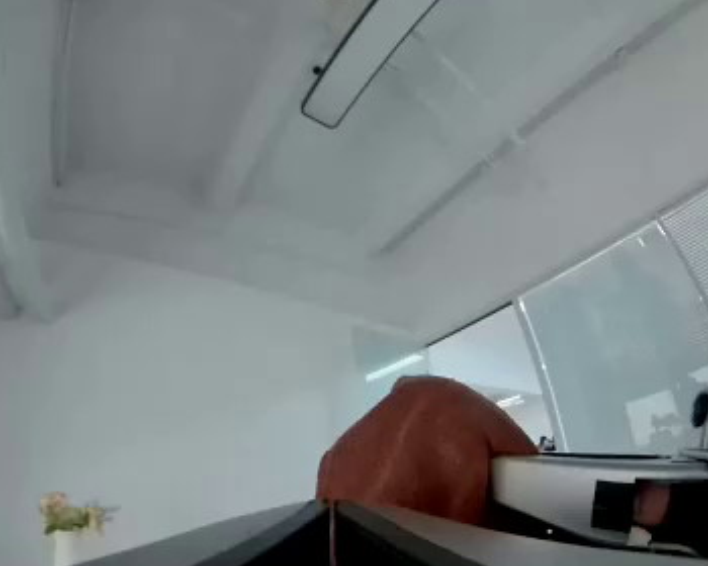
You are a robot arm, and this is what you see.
| front-most of pixel x=506, y=308, pixel x=118, y=453 | pixel x=118, y=453 |
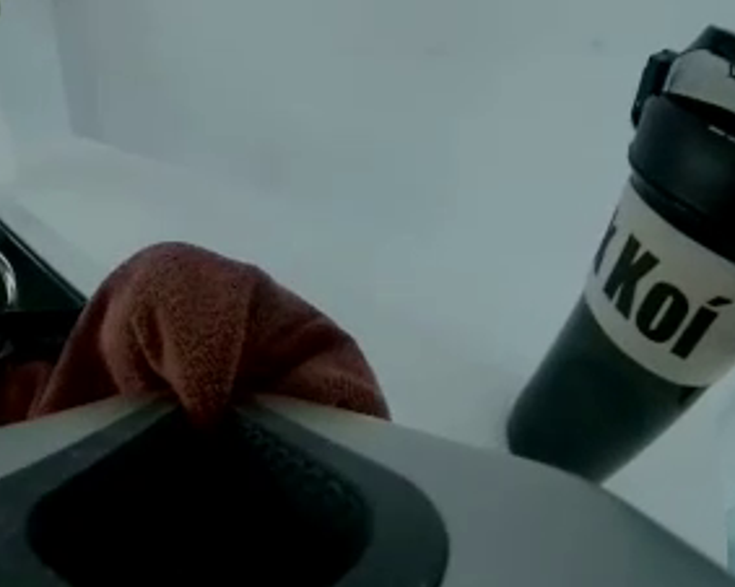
| front-most of the cloth located at x=209, y=328, pixel x=48, y=58 | cloth located at x=209, y=328 |
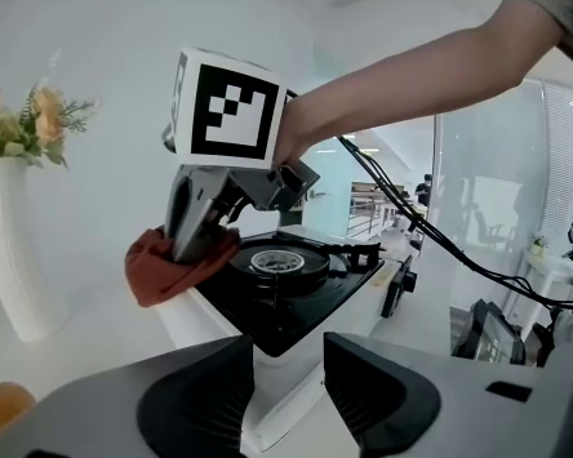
| front-most of pixel x=373, y=320, pixel x=314, y=63 | pixel x=373, y=320 |
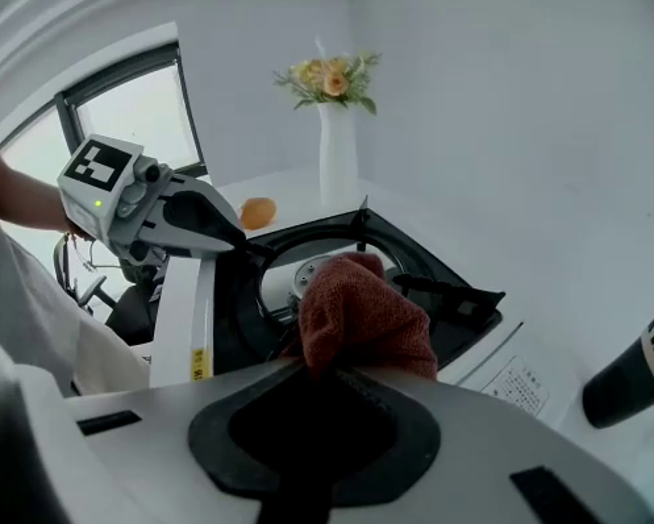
| front-most of pixel x=262, y=80, the red cloth located at x=365, y=314 | red cloth located at x=365, y=314 |
